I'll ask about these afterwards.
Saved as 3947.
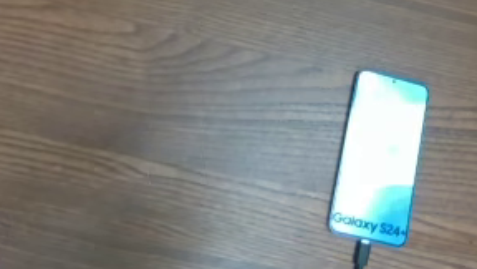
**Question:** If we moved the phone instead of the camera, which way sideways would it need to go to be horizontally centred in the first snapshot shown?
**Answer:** left

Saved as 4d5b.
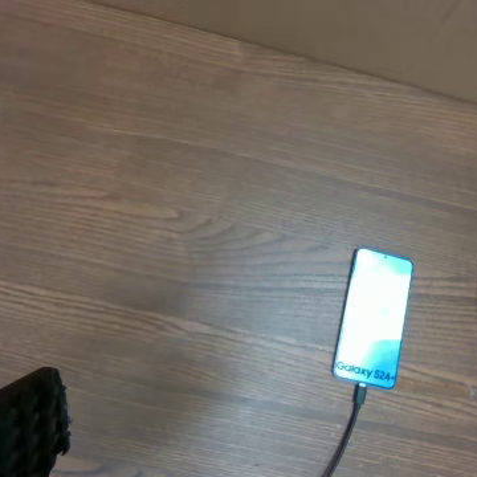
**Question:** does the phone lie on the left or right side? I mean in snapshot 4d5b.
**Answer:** right

